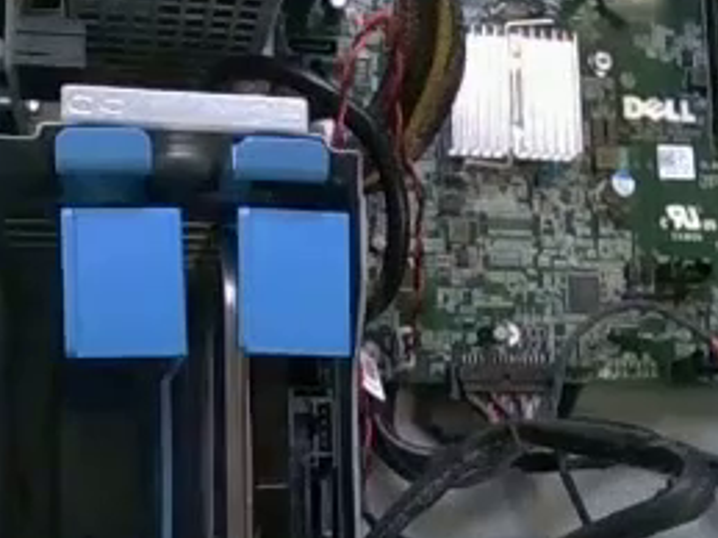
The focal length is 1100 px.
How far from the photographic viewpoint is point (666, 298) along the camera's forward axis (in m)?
0.364

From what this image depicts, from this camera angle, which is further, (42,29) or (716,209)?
(716,209)

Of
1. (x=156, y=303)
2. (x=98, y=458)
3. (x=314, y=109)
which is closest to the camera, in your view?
(x=156, y=303)

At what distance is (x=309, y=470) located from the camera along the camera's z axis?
0.629 ft

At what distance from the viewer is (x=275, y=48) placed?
345 mm

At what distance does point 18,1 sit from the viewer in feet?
0.700

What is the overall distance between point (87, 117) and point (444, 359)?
0.174m

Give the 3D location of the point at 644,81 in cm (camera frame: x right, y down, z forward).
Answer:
(9.4, -6.1, 38.0)

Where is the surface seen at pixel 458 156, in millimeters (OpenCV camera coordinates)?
(31, -34, 356)

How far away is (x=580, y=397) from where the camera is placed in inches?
14.01

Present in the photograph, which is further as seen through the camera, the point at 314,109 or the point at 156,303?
the point at 314,109

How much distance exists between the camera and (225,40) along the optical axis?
0.293 meters

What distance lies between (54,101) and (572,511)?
21.1 centimetres

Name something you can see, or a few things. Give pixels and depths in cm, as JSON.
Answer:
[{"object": "disk", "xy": [306, 486], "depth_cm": 19.1}]

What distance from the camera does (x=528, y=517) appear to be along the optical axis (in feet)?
1.125

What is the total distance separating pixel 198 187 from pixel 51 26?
0.042m

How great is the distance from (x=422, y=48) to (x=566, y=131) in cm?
8.8

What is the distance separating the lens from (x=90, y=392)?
0.326m
